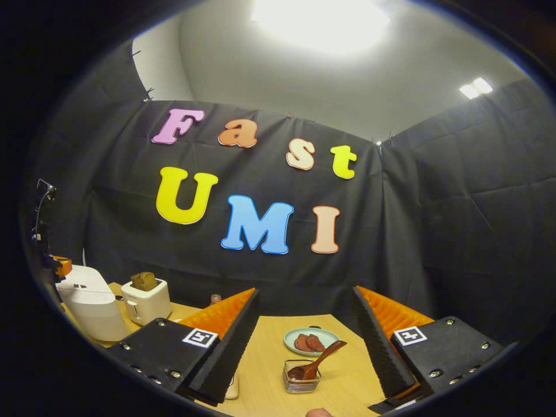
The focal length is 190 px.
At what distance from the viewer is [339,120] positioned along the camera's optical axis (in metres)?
2.436

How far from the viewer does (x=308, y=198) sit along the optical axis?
3.477 ft

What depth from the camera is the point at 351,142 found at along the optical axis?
1.287 m

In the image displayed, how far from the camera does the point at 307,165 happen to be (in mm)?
1124

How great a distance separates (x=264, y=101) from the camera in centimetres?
239.4

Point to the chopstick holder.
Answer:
(302, 376)

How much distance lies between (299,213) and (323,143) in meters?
0.622

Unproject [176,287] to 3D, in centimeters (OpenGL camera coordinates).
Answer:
(-55.5, -46.2, -79.8)

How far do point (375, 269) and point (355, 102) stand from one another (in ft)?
8.241

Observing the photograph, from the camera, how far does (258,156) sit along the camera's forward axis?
1.069 m

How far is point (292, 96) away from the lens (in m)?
2.233

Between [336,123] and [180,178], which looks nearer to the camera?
[180,178]

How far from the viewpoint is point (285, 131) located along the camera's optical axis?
117.3 centimetres

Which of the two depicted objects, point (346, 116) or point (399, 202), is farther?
point (346, 116)

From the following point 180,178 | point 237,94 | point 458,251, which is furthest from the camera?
point 237,94

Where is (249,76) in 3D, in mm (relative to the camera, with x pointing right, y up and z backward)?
(-482, 2022, -1906)

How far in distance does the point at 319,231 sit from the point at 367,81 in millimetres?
2302

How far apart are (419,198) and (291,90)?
7.615 ft
